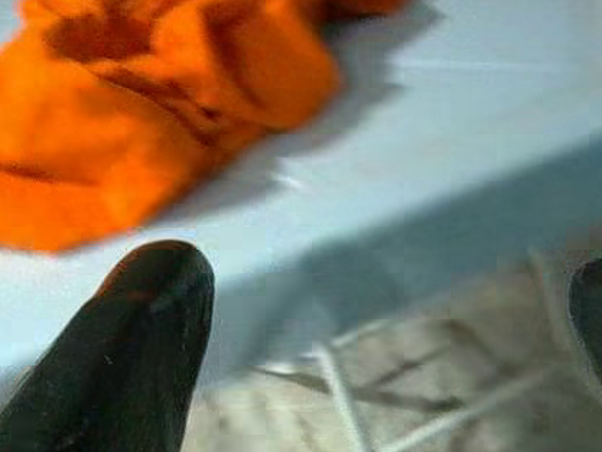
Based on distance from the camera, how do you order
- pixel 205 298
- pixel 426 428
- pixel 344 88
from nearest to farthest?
pixel 205 298, pixel 344 88, pixel 426 428

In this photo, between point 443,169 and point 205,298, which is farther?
point 443,169

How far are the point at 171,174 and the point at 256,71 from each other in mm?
51

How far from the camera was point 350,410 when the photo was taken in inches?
29.03

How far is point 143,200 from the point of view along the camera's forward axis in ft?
0.643

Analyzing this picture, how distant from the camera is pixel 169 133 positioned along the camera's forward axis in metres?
0.197

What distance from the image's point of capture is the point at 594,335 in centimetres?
9.1

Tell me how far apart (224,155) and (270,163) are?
0.017 meters

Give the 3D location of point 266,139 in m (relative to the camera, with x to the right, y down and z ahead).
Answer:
(-0.014, -0.035, 0.245)

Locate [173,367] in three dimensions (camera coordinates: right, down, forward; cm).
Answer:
(-1.8, 2.0, 8.4)

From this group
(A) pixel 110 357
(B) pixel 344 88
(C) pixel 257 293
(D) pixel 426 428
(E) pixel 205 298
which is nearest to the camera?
(A) pixel 110 357

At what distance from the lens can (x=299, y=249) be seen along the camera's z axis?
181mm

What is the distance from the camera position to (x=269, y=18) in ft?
0.724

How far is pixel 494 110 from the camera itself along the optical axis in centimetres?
22.4

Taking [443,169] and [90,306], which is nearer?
[90,306]

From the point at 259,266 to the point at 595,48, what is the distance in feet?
0.600

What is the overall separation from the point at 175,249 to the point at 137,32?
0.559 feet

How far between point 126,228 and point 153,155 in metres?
0.026

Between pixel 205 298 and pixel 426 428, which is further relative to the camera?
pixel 426 428

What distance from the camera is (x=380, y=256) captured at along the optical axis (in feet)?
0.594

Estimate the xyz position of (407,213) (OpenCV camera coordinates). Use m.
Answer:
(0.034, -0.004, 0.185)

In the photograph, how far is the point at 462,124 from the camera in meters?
0.220

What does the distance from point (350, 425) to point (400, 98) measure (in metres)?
0.584
